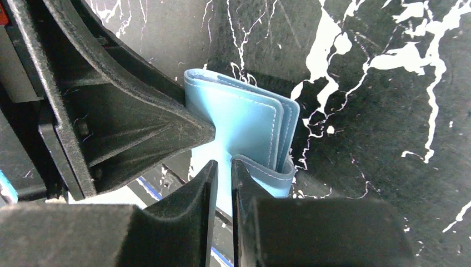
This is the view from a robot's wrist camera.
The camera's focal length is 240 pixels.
* **the card holder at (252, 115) left/right of gripper:** Right.
* **forward gap from the fingertips along the gripper's axis to the card holder:** 1.2 centimetres.
